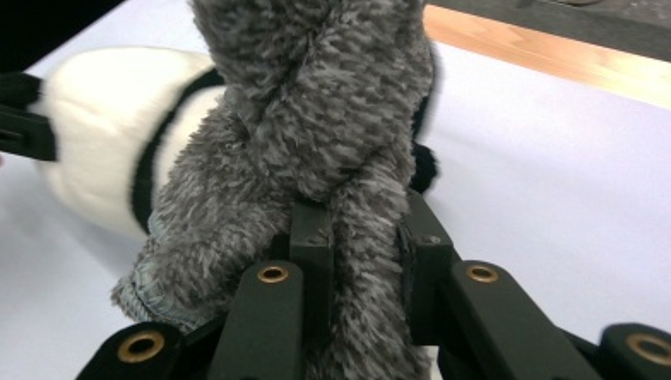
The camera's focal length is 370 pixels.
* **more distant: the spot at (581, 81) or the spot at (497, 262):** the spot at (581, 81)
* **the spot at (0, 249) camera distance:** 29.6 centimetres
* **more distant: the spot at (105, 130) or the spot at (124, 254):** the spot at (124, 254)
